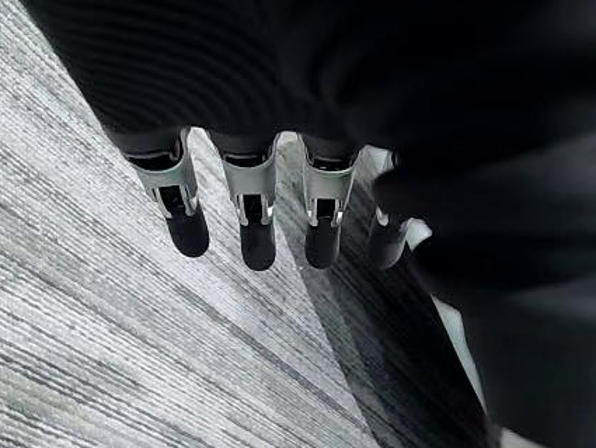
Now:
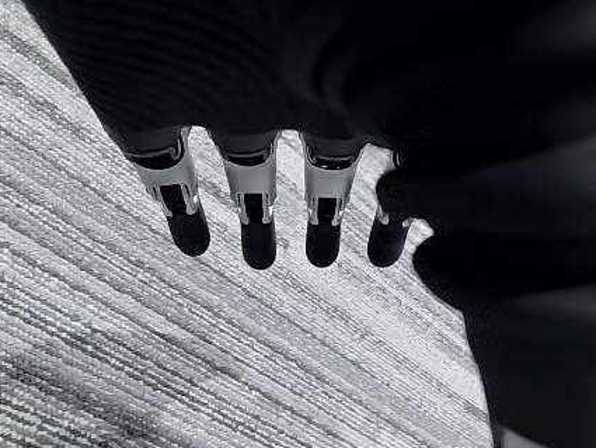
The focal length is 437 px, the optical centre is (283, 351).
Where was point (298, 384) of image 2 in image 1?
out of view
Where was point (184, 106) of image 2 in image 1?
on the gripper
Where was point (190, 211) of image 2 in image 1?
on the gripper
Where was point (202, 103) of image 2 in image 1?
on the gripper
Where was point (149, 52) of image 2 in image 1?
on the gripper
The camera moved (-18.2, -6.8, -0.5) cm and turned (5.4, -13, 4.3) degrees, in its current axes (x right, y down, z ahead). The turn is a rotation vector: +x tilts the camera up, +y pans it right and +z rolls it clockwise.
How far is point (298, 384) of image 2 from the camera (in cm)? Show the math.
Same point in image 1: out of view, so can't triangulate
Depth ~ 30.4 cm
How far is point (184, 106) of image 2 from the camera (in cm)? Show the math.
Same point in image 1: it moves with the camera, so can't triangulate
Depth ~ 8.0 cm
